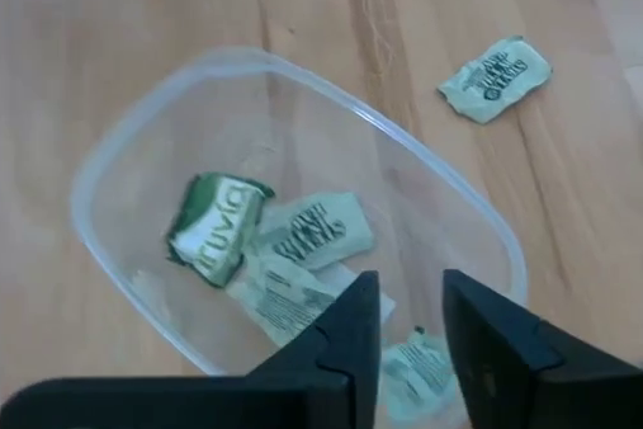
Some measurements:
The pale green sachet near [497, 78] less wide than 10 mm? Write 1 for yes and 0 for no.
0
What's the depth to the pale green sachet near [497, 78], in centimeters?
20.3 cm from the camera.
